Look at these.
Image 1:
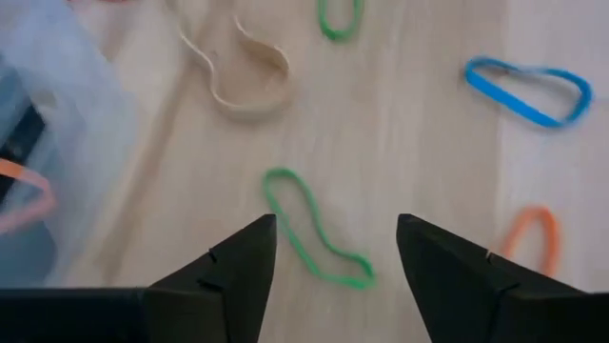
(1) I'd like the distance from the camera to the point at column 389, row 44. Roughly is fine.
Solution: 19 cm
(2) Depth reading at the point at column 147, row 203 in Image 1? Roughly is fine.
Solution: 16 cm
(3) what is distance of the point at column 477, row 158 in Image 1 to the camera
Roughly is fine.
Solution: 17 cm
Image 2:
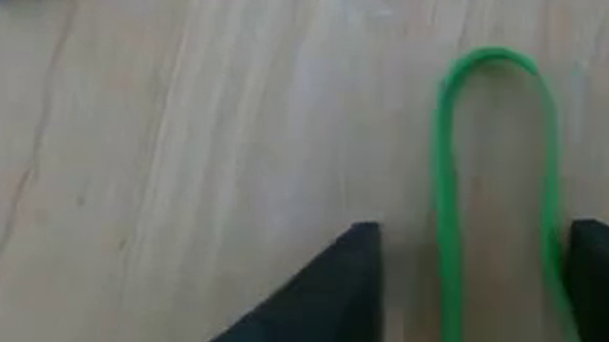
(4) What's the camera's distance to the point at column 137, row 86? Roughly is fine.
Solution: 11 cm
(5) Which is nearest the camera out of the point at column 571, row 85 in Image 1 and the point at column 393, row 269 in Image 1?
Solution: the point at column 393, row 269 in Image 1
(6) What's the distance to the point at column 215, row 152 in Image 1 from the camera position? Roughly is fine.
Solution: 17 cm
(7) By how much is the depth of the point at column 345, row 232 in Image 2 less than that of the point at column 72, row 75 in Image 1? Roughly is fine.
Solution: 8 cm
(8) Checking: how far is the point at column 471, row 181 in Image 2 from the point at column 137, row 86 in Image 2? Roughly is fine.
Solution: 5 cm
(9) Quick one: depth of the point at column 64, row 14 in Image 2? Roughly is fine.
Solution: 11 cm
